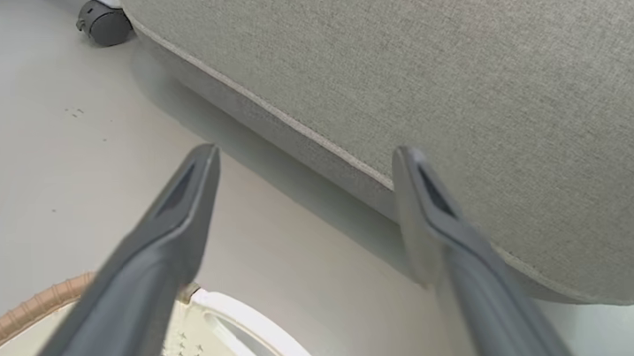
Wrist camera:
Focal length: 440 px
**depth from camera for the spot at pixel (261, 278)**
It's about 41.2 cm away.

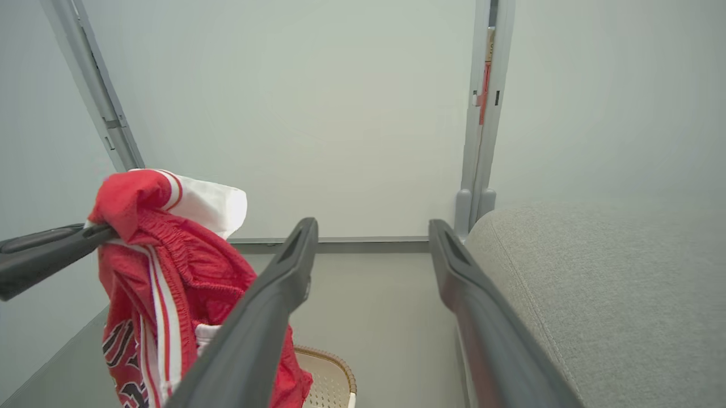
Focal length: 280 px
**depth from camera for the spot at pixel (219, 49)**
It's about 67.6 cm away.

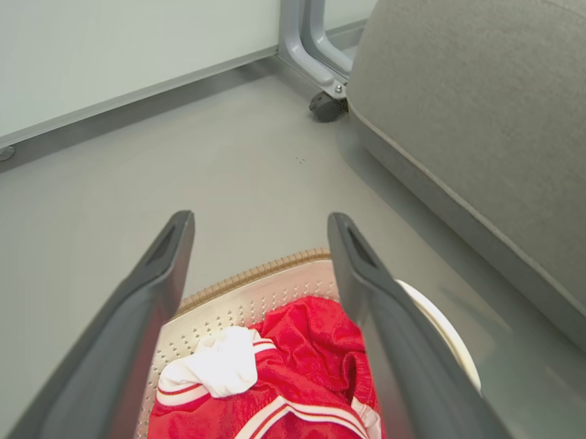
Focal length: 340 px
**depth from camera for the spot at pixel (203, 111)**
It's about 65.9 cm away.

